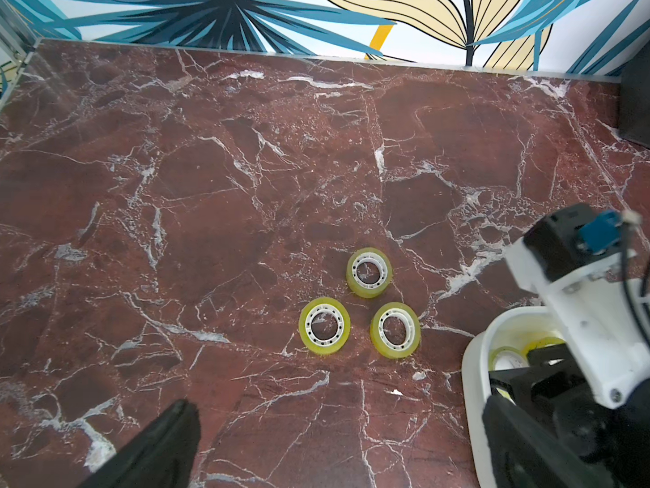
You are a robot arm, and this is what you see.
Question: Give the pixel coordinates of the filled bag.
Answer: no filled bag in view

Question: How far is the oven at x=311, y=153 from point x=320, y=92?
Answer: no oven visible

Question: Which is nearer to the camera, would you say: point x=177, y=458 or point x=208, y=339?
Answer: point x=177, y=458

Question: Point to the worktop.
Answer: x=190, y=182

